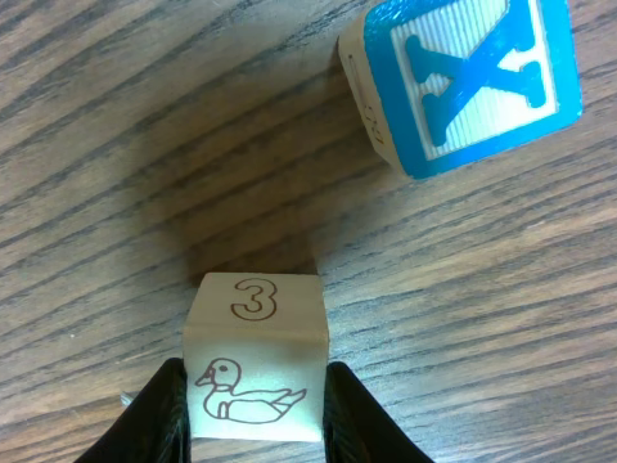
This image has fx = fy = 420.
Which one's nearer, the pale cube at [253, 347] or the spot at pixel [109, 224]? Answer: pale cube at [253, 347]
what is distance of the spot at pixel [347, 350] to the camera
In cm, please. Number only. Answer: 12.2
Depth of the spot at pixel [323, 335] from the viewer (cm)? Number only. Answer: 8.6
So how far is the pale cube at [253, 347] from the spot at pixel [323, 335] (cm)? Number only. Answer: 1.4
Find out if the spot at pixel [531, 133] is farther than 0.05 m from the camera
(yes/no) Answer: yes
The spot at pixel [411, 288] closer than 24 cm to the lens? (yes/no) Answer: yes
